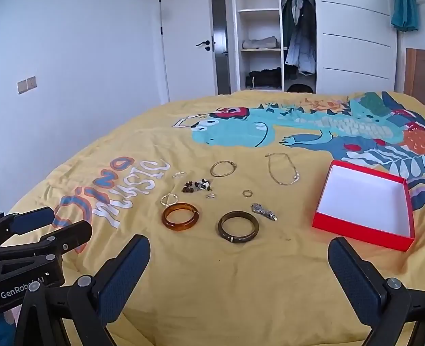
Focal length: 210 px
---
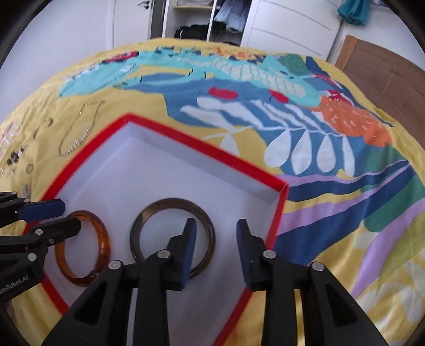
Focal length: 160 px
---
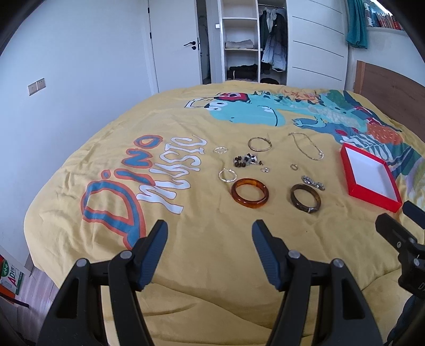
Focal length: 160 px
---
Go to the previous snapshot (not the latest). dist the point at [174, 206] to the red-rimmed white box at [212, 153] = 0.06 m.
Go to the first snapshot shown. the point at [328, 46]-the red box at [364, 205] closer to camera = The red box at [364, 205].
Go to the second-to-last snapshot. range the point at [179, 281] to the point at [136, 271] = 0.02 m.
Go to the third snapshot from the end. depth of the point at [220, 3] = 1.65 m.
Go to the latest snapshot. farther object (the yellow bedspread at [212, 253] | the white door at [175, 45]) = The white door.
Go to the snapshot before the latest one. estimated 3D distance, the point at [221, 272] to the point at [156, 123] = 0.16 m.
